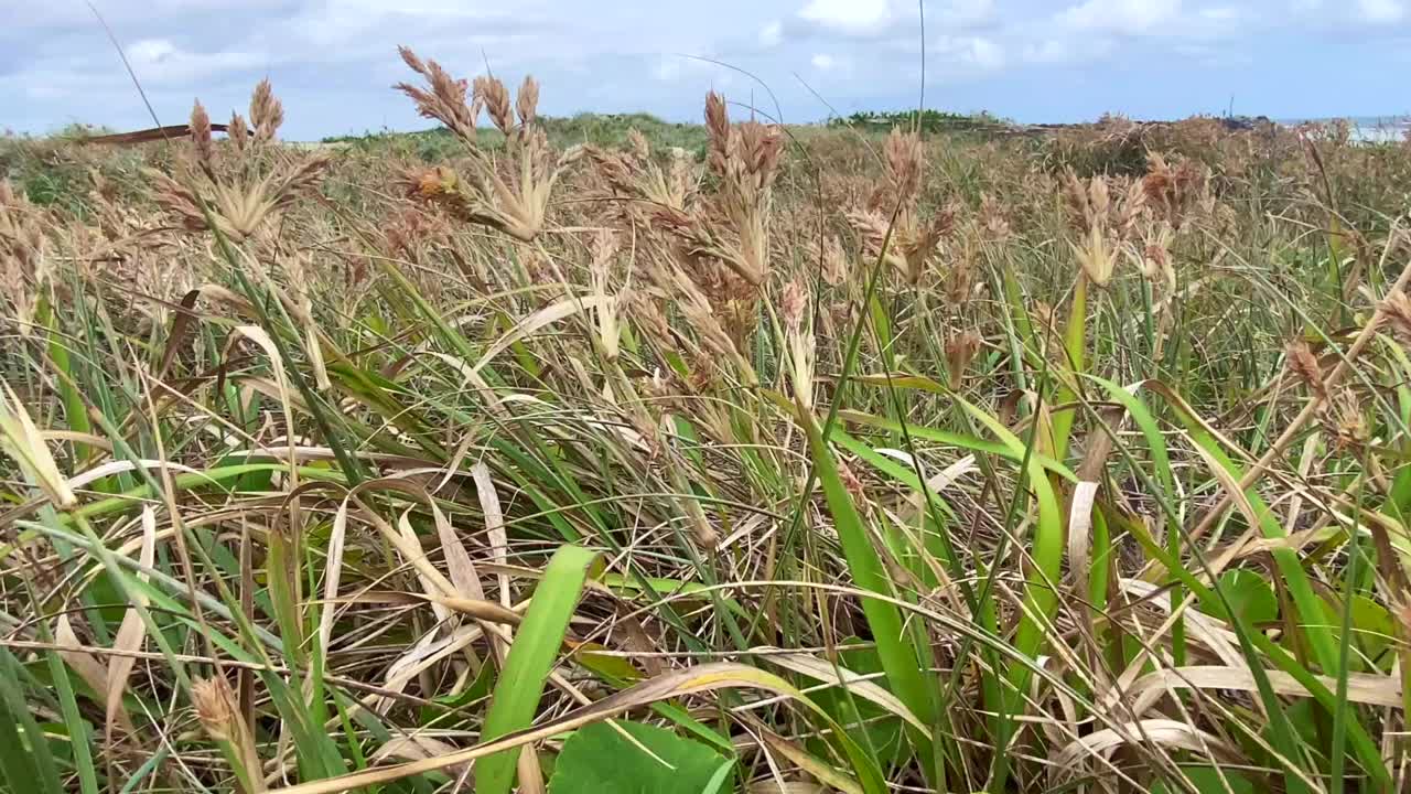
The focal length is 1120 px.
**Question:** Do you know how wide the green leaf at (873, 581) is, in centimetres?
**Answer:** 1.7 cm

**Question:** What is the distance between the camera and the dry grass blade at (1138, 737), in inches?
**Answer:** 25.8 in

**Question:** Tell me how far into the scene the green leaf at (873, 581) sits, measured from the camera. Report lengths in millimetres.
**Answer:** 665 mm

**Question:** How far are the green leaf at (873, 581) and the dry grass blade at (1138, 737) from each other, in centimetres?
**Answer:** 17.8 cm

